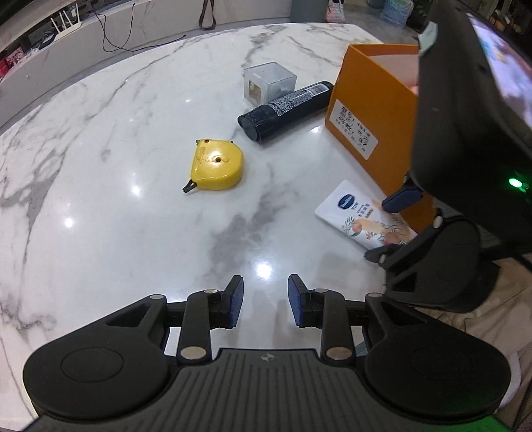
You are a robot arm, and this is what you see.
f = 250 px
what depth is the black spray can seen at (286,111) at
A: 0.169 m B: 0.391 m C: 0.257 m
C
i need the depth for the tube seen at (359,216)
A: 0.224 m B: 0.145 m C: 0.094 m
A
I want to know how far the yellow tape measure seen at (216,164) is from the camera.
A: 0.380 m B: 0.143 m C: 0.619 m D: 0.233 m
D
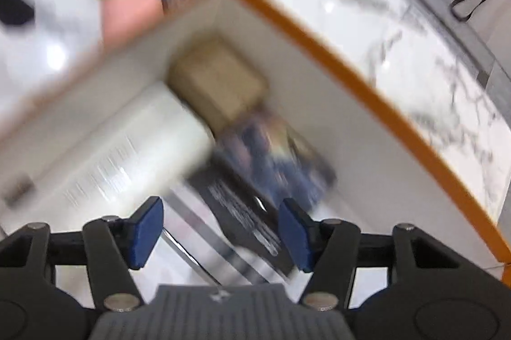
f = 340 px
what depth is the white roll seen at (133,154) at
A: 0.125 m B: 0.218 m
B
i need the depth for the brown carton seen at (217,82)
A: 0.113 m B: 0.058 m C: 0.219 m
C
